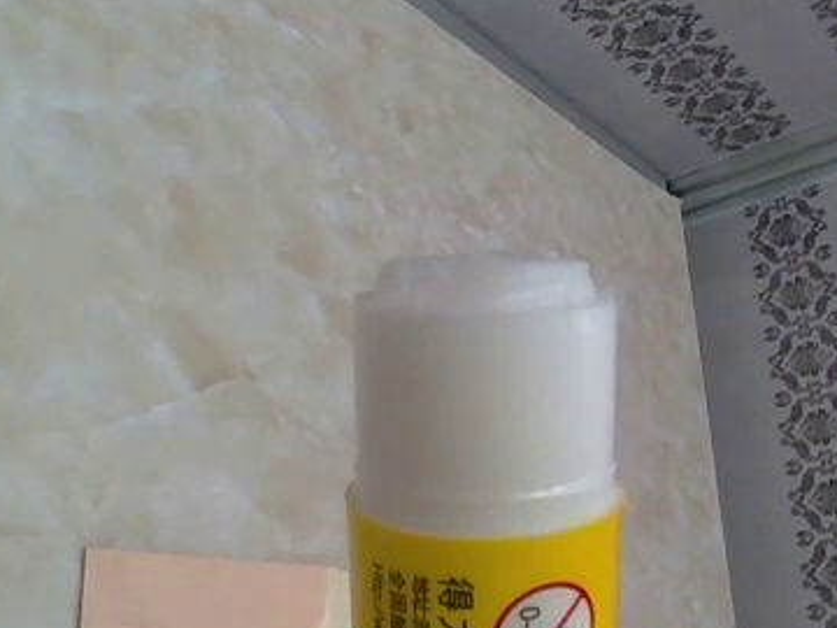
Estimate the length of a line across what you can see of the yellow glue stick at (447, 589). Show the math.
Physical size: about 2.3 cm
Edge pixels: (354, 589), (617, 589)
Apparent size = 617 - 354 = 263 px
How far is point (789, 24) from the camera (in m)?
0.66
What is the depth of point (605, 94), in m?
0.72
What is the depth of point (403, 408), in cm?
7.3
